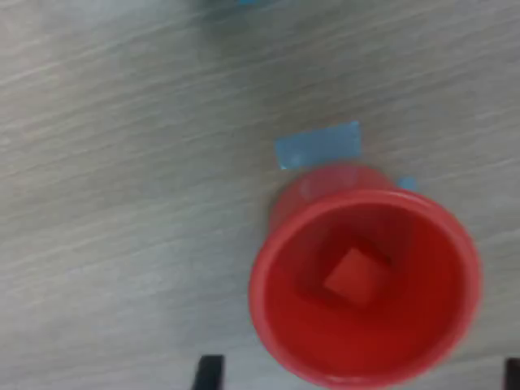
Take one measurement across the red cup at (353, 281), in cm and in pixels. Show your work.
Real size ≈ 9.4 cm
Opposite edges: (268, 235), (458, 339)
Size in pixels = √((458 - 268)² + (339 - 235)²) = 217 px
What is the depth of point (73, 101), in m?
0.252
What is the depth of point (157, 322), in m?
0.296
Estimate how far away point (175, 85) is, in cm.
24.9
